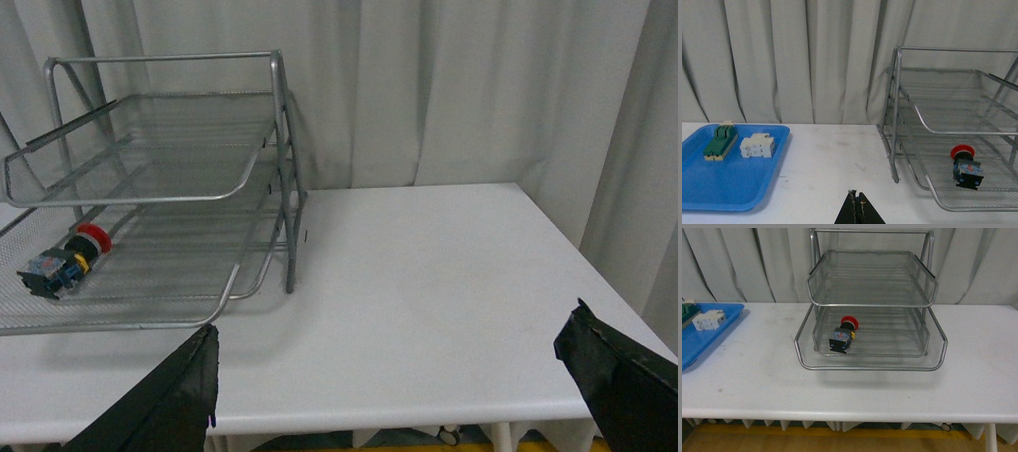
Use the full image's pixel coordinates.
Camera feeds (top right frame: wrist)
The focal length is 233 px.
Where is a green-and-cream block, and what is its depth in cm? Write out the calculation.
Position in the image: (721, 141)
Endpoints: (713, 137), (730, 149)
Size in pixels = sqrt((730 - 713)^2 + (149 - 137)^2) = 21 px
True size: about 5.5 cm
Distance from the camera = focal length * true size / size in pixels = 233 * 5.5 / 21 = 61.0 cm
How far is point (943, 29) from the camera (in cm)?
58.8
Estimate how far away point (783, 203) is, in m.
0.46
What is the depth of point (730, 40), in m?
0.61
